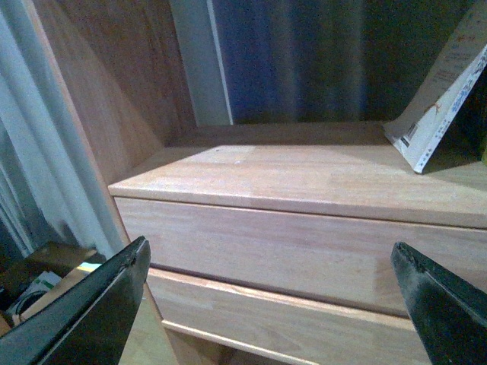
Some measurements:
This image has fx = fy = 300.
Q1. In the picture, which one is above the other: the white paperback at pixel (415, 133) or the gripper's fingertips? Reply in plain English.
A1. In the picture, the white paperback at pixel (415, 133) is above the gripper's fingertips.

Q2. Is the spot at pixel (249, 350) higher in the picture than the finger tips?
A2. No.

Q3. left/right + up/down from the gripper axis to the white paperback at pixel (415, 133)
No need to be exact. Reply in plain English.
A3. You'd move 22 cm to the right and 7 cm down.

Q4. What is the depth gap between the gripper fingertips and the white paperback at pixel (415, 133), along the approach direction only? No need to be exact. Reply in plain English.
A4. 31 cm in the pointing direction.

